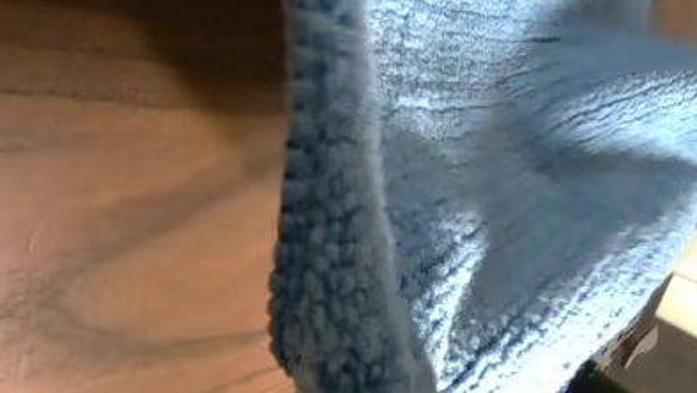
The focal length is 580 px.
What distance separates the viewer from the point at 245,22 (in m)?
0.133

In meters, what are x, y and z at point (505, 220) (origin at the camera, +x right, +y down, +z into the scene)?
(0.050, 0.008, 0.179)

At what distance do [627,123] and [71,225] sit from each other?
193 mm

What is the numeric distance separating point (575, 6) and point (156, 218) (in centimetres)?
18.0

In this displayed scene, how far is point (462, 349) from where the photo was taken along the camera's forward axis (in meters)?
0.145

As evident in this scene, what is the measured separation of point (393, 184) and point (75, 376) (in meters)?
0.093

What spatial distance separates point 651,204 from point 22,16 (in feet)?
0.660

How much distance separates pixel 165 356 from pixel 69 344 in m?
0.029

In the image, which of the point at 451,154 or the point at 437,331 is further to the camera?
the point at 451,154

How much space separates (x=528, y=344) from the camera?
0.156 meters

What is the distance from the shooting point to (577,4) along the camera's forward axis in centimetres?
22.5

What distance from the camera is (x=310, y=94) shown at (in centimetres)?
10.0

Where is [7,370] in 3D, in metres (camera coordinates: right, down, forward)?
(-0.073, 0.038, 0.128)

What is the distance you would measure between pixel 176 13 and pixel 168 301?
7.2 centimetres

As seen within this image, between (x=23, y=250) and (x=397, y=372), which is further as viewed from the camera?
(x=23, y=250)

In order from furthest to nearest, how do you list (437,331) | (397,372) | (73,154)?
(437,331) → (73,154) → (397,372)

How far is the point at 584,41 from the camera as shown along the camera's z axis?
224mm

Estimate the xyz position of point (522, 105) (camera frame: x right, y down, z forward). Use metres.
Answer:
(0.063, -0.033, 0.203)

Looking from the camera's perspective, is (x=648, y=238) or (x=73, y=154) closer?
(x=73, y=154)

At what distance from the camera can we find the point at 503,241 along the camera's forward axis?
0.564 ft

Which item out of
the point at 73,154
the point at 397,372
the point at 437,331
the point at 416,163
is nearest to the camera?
the point at 397,372

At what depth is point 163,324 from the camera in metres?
0.153

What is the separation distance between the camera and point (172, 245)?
14.5 centimetres
